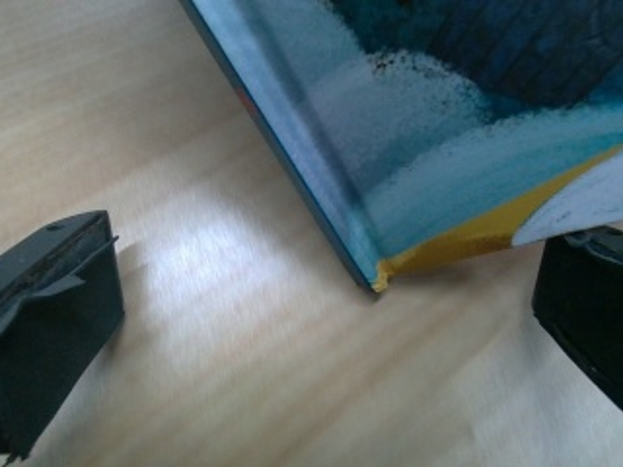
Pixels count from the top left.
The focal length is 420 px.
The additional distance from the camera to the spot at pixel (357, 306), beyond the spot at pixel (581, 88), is 0.023 m.
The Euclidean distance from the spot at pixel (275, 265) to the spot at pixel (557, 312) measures 0.060 m.
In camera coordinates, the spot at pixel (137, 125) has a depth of 0.109 m.
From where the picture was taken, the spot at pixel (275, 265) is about 0.102 m away.
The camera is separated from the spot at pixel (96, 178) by 0.103 m.
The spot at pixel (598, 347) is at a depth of 0.076 m.
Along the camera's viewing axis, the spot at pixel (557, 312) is 0.084 m out.
